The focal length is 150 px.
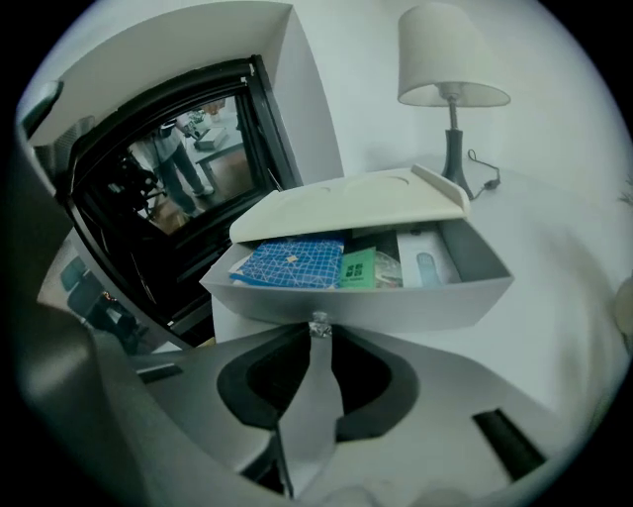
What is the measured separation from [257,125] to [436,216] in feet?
2.504

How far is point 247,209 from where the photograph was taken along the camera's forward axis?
3.479 ft

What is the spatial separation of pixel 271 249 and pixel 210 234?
1.102 m

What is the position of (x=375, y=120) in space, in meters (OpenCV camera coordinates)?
(0.192, -0.442, 0.391)

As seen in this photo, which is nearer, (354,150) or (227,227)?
(354,150)

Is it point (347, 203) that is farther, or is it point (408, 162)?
point (408, 162)

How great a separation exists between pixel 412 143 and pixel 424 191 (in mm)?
727

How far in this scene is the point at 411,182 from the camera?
5.74 inches

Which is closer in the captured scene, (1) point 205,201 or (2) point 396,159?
(2) point 396,159

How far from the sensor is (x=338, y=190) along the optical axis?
0.179 m

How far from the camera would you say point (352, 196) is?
154 mm

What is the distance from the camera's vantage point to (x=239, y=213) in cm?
104.0

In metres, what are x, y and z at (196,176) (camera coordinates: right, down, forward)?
(-1.430, -0.863, 1.342)

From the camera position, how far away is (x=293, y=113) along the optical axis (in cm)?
40.4

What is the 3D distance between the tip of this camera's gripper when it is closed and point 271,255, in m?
0.072

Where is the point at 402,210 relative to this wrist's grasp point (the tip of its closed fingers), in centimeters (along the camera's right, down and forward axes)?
(7.3, -8.5, 0.0)

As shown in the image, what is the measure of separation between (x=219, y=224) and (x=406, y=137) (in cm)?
125.6

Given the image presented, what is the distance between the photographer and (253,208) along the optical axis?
0.196 metres

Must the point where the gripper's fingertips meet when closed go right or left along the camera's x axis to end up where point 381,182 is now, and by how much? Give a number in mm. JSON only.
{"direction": "right", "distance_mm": 84}

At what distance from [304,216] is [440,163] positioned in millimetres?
650

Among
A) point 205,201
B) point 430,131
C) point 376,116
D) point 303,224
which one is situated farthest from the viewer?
point 205,201

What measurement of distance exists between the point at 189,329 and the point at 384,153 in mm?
1209

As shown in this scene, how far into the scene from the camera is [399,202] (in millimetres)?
119

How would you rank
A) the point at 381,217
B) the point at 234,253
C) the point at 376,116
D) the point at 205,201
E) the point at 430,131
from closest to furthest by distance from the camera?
the point at 381,217, the point at 234,253, the point at 376,116, the point at 430,131, the point at 205,201

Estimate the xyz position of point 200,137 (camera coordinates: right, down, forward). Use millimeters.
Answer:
(-980, -939, 853)

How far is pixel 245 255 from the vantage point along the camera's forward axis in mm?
166
